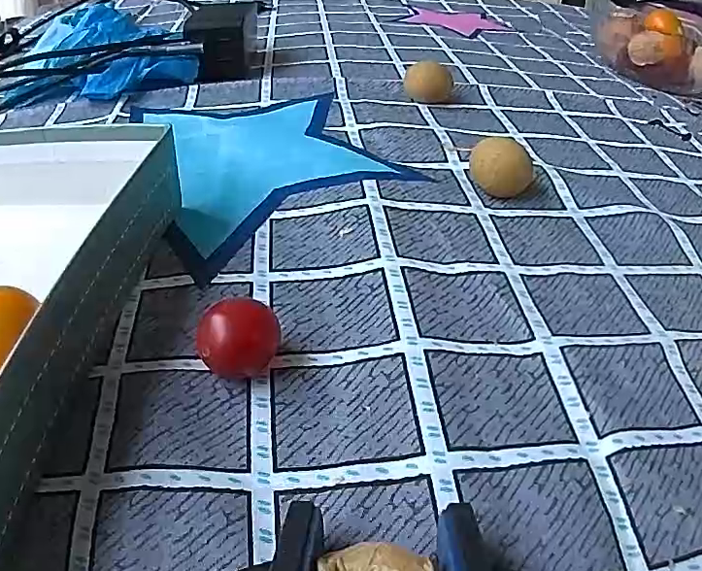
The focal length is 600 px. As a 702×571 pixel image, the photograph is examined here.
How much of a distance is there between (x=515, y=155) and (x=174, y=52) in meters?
0.211

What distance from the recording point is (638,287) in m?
0.198

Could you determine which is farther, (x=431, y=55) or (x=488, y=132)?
(x=431, y=55)

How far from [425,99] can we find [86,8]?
0.283m

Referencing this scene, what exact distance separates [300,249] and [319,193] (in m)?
0.038

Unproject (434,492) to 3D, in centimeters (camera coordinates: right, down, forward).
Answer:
(1.9, 4.8, 13.1)

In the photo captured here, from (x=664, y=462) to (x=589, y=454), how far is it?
0.87 inches

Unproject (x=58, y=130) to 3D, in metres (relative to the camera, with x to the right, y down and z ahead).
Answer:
(-0.116, -0.065, 0.213)

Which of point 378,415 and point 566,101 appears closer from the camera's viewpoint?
point 378,415

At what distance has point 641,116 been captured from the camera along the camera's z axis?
343 mm

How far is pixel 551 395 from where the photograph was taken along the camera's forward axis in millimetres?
156

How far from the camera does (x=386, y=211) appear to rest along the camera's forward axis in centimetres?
22.5

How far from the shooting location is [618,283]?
0.200 meters

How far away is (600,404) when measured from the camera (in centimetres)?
15.4

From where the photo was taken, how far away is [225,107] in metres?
0.313

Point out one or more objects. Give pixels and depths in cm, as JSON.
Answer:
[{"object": "black power adapter", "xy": [222, 37], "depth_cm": 33.2}, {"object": "white-floored box", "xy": [52, 343], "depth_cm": 13.5}]

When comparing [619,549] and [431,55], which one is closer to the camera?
[619,549]

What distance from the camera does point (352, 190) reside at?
0.237m
